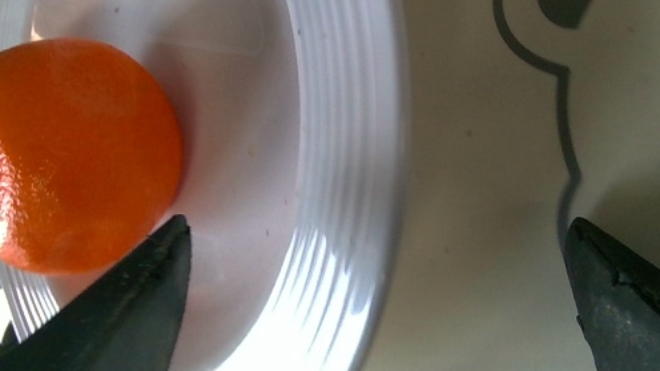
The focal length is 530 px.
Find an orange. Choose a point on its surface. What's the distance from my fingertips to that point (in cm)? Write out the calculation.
Where the fingertips would meet: pixel (374, 232), depth ≈ 10.0 cm
Orange: pixel (61, 137), depth ≈ 14.8 cm
Forward = object depth - fingertip depth = 14.8 - 10.0 = 4.8 cm
Right of the fingertips ≈ -8.4 cm
Down from the fingertips ≈ -1.6 cm
Total distance = √(forward² + right² + down²) = √(4.8² + (-8.4)² + (-1.6)²) = 9.8 cm
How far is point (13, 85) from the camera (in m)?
0.147
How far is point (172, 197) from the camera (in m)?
0.180
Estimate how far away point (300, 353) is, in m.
0.107
